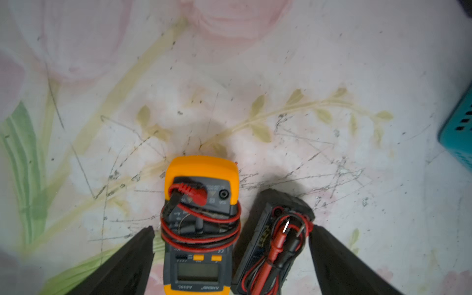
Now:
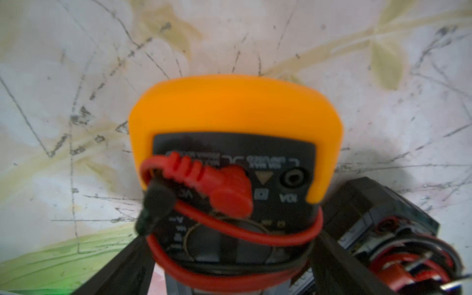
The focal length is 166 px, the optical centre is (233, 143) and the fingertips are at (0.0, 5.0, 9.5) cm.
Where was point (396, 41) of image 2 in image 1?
[261, 122]
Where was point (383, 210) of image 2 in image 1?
[273, 203]
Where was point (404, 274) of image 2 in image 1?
[281, 234]
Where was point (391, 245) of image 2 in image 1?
[279, 222]
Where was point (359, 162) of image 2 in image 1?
[266, 180]
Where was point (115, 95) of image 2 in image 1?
[132, 163]
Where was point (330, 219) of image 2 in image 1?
[253, 216]
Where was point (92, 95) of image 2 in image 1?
[120, 164]
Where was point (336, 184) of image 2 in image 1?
[257, 195]
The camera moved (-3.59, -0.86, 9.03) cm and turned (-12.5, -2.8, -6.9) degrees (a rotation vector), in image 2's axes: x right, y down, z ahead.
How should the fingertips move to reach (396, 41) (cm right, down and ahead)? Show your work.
In image 1: (261, 122)
Lens distortion: small
With the camera's turn undone = (261, 122) rotated by (12.5, 2.8, 6.9) degrees = (276, 88)
Parallax in x = 276 - 396 = -120 px
Pixels from centre = 276 - 233 = 43 px
Depth = (focal length * move right - pixels from centre * move ahead) / parallax = (166 * (-3.59) - 43 * 9.03) / (-120) = (-595.94 - 388.29) / (-120) = -984.23 / (-120) = 8.2 cm
Right of the camera: about 8.1 cm
Down from the camera: about -4.7 cm
From the fingertips = (right, down, depth) - fingertips = (8.1, -4.7, 8.2) - (0.0, 5.0, 9.5) = (8.1, -9.7, -1.3) cm
Between the fingers? no
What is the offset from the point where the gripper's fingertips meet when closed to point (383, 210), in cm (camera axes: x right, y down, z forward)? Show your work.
In image 1: (273, 203)
Lens distortion: small
With the camera's turn undone = (273, 203) rotated by (12.5, 2.8, 6.9) degrees = (274, 170)
Parallax in x = 274 - 383 = -109 px
Pixels from centre = 274 - 233 = 41 px
Depth = (focal length * move right - pixels from centre * move ahead) / parallax = (166 * (-3.59) - 41 * 9.03) / (-109) = (-595.94 - 370.23) / (-109) = -966.17 / (-109) = 8.9 cm
Right of the camera: about 8.1 cm
Down from the camera: about 3.4 cm
From the fingertips = (right, down, depth) - fingertips = (8.1, 3.4, 8.9) - (0.0, 5.0, 9.5) = (8.1, -1.6, -0.6) cm
Between the fingers? no
